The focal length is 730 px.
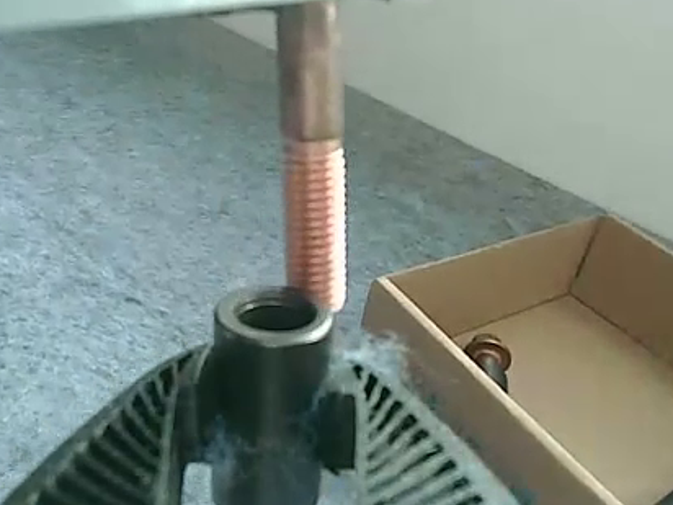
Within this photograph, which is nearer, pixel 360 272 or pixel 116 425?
pixel 116 425

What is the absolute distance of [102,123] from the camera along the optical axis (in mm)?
486

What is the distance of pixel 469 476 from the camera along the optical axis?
9.5 centimetres

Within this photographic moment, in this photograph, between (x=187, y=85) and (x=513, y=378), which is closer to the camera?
(x=513, y=378)

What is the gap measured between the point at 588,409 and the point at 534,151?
0.236m

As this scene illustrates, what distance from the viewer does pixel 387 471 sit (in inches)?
3.85

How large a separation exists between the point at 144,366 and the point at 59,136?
218 mm

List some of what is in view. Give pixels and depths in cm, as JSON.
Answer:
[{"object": "black sleeve", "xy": [268, 397], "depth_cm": 11.0}]

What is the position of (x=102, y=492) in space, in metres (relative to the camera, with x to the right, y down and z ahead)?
(-0.028, 0.029, 0.090)

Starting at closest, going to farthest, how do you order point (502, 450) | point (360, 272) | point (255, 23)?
point (502, 450) < point (360, 272) < point (255, 23)

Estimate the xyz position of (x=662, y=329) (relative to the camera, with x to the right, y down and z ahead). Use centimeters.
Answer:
(15.6, 3.7, 36.2)

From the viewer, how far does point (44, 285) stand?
0.339m

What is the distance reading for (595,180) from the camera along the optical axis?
495 mm

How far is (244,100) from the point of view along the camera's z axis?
558 mm

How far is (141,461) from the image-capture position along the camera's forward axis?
0.316 ft

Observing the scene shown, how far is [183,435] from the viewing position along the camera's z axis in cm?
10.8

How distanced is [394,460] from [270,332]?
1.00 inches

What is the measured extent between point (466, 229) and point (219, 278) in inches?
6.38
